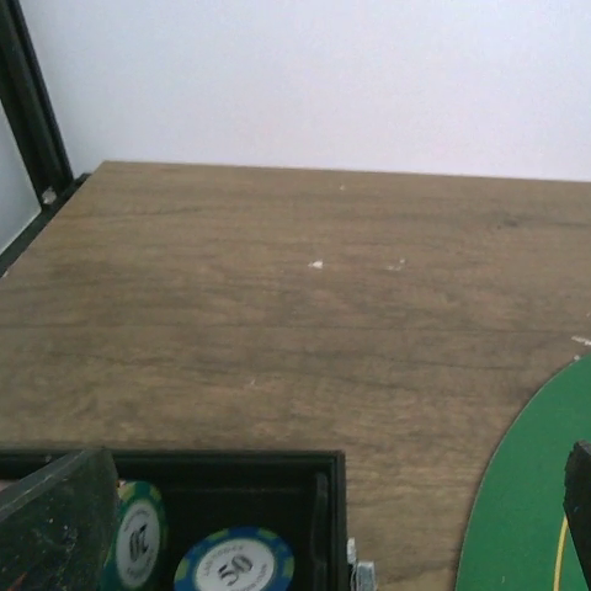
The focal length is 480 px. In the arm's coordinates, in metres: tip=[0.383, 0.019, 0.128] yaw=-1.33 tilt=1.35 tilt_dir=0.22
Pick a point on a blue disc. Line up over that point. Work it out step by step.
Blue disc: at (238, 559)
Spot straight below the gripper: below the picture
Gap right in the picture ~ -0.029 m
Gap up in the picture ~ 0.021 m
Picture right, in the arm's axes = (cos(yaw), sin(yaw)) = (cos(-1.33), sin(-1.33)) = (0.238, -0.971)
Picture up, in the arm's axes = (-sin(yaw), cos(yaw)) = (0.971, 0.238)
Move = gap right * picture right + gap up * picture up = -0.029 * (0.238, -0.971) + 0.021 * (0.971, 0.238) = (0.013, 0.033) m
Goal = tip + move = (0.383, 0.019) + (0.013, 0.033) = (0.396, 0.052) m
Distance to move = sqrt(0.013**2 + 0.033**2) = 0.035 m
Already lined up (within 0.02 m)? 0.035 >= 0.02, so no
